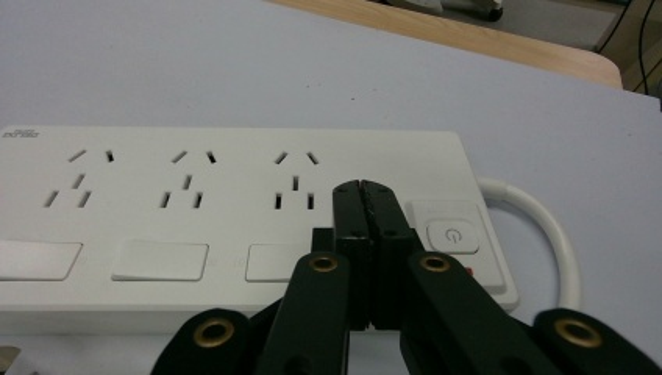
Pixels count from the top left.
**I want to know how far the white power strip @ column 234, row 203 is from the camera.**
13 cm

**closer to camera: pixel column 428, row 19 or pixel column 647, row 128?**
pixel column 647, row 128

**Next, the distance between pixel column 647, row 128 and the white power strip @ column 234, row 203.**
24 cm

**Could you tell me how far apart pixel column 619, row 108 and pixel column 149, row 103 really are?**
30 cm

**Quick check: how far is pixel column 220, row 288 from pixel column 428, row 19?**
32 cm

**please estimate depth for pixel column 36, row 180**
14 cm

**Guess how far pixel column 619, row 108 is from the lens.**
22 cm

